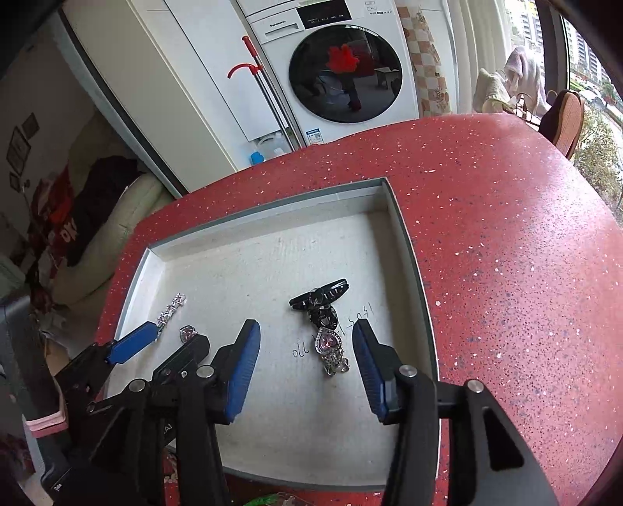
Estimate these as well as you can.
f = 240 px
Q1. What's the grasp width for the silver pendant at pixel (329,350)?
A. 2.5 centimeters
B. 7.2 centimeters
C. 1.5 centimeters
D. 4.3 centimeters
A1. C. 1.5 centimeters

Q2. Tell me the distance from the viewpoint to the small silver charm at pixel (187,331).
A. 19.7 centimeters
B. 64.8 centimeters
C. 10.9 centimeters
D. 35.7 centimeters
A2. A. 19.7 centimeters

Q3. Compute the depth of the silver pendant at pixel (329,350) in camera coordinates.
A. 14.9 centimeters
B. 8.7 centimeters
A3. A. 14.9 centimeters

